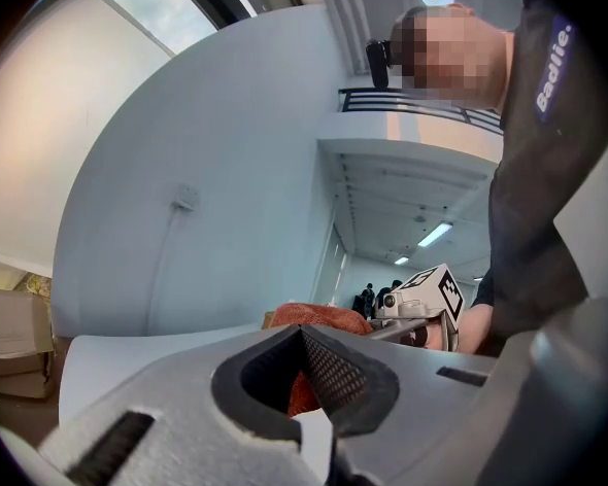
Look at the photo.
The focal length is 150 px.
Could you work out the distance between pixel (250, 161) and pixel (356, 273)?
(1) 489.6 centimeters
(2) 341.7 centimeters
1
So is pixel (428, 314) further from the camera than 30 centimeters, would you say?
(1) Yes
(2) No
2
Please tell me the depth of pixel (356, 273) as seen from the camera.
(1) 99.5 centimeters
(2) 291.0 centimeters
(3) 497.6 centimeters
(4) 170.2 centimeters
3
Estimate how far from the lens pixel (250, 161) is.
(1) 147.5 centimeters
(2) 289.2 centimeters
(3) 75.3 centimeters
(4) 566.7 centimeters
3
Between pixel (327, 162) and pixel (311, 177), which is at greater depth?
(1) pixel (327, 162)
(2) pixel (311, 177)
1
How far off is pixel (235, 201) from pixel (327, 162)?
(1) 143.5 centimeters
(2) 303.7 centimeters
1
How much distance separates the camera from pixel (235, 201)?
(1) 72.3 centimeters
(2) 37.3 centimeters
1
